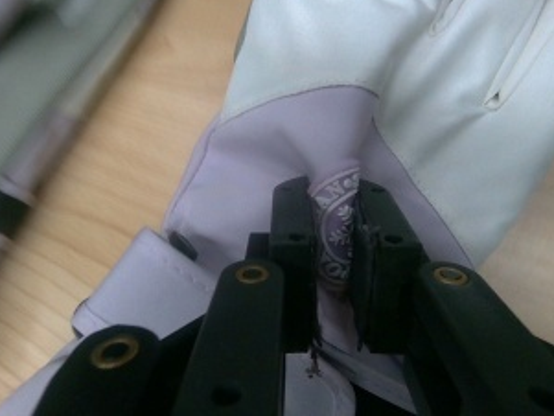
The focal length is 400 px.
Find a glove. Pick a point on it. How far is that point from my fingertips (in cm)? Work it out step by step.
Where the fingertips would meet: at (319, 218), depth ≈ 11.2 cm
Glove: at (415, 81), depth ≈ 13.2 cm
Ahead = object depth - fingertip depth = 13.2 - 11.2 = 2.0 cm
Right of the fingertips ≈ 3.3 cm
Down from the fingertips ≈ -4.4 cm
Straight-line distance = sqrt(ahead^2 + right^2 + down^2) = sqrt(2.0^2 + 3.3^2 + (-4.4)^2) = 5.9 cm
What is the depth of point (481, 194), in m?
0.129
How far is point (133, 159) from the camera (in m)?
0.186
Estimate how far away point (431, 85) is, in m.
0.134
